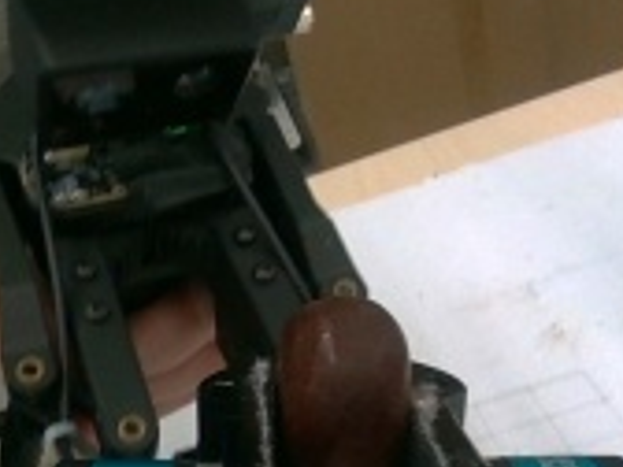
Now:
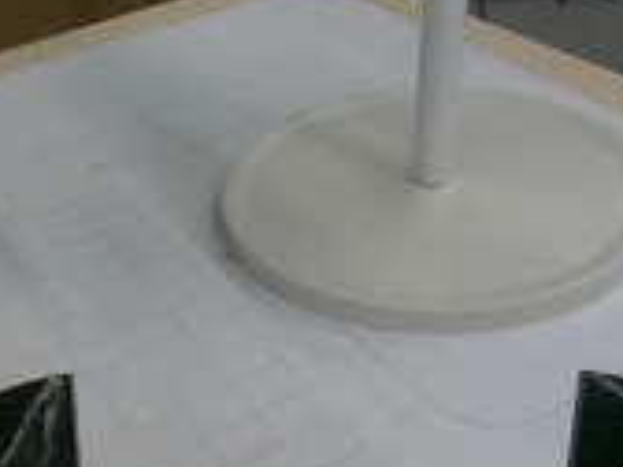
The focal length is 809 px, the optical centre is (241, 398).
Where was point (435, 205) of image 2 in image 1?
out of view
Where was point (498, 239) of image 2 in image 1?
out of view
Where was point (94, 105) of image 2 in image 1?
[542, 233]
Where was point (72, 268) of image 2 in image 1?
out of view
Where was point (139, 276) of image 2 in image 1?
out of view
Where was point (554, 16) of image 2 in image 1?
out of view
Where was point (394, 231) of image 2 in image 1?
out of view
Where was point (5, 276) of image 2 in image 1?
out of view
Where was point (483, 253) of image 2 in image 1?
out of view
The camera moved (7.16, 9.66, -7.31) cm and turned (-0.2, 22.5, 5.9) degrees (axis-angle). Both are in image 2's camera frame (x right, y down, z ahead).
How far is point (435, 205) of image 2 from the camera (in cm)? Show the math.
Same point in image 1: out of view, so can't triangulate
Depth by eye ≈ 38.0 cm
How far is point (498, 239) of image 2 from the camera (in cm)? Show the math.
Same point in image 1: out of view, so can't triangulate
Depth by eye ≈ 35.6 cm
